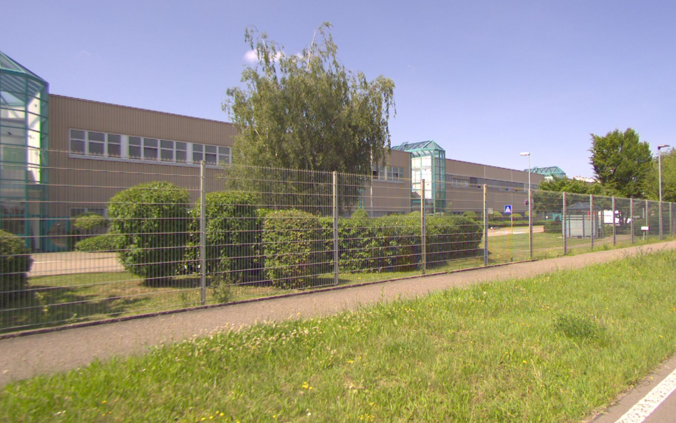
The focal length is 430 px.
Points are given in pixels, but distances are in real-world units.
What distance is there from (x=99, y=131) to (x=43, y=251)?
9.29 meters

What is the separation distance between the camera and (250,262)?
1106cm

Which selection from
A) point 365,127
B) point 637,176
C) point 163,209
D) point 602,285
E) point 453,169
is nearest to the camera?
point 602,285

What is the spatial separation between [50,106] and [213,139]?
11689 millimetres

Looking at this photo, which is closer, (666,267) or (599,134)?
(666,267)

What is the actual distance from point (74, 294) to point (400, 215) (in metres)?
9.48

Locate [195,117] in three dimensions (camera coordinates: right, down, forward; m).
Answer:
(-12.07, -7.67, 36.97)

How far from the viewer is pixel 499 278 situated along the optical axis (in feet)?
27.6

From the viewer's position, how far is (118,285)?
27.5 ft

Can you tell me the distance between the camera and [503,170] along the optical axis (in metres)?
74.0

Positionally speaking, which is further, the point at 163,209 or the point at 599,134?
the point at 599,134

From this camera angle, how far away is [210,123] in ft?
124

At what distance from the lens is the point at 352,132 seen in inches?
794

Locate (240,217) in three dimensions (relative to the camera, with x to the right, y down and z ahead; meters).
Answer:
(-2.00, 0.13, 8.92)

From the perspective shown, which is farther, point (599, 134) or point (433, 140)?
point (433, 140)

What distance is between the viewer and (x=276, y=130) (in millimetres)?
20924

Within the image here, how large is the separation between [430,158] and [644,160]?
25894mm

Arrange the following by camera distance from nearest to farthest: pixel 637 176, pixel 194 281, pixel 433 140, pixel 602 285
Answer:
1. pixel 602 285
2. pixel 194 281
3. pixel 637 176
4. pixel 433 140

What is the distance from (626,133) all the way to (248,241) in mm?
47510

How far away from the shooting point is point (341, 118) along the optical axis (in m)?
18.5

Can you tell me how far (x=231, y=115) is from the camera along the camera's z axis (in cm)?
1975

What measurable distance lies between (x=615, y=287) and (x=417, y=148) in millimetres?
49756

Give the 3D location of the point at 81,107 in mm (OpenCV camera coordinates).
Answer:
(-18276, -7148, 31434)
